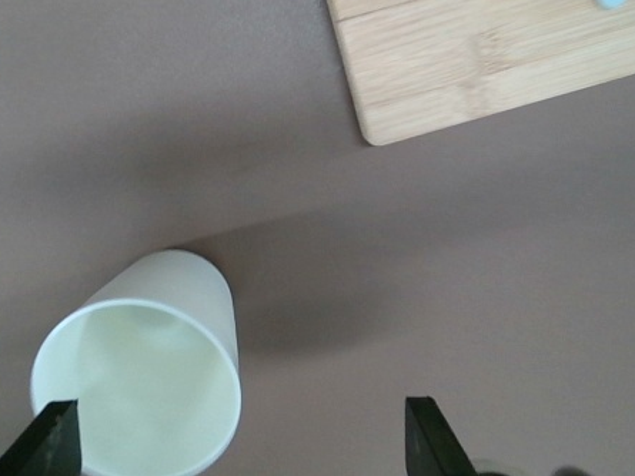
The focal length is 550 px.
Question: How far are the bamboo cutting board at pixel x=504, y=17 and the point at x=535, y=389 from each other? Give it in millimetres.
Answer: That's roughly 188 millimetres.

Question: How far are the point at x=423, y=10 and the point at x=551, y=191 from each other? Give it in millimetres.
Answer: That's roughly 107 millimetres.

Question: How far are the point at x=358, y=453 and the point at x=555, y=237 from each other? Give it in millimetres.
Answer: That's roughly 152 millimetres.

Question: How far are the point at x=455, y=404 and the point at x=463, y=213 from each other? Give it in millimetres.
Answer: That's roughly 104 millimetres.

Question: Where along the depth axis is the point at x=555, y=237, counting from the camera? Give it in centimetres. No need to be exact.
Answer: Somewhere near 27 centimetres.

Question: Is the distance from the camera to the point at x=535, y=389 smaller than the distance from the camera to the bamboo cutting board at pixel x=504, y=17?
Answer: Nope.

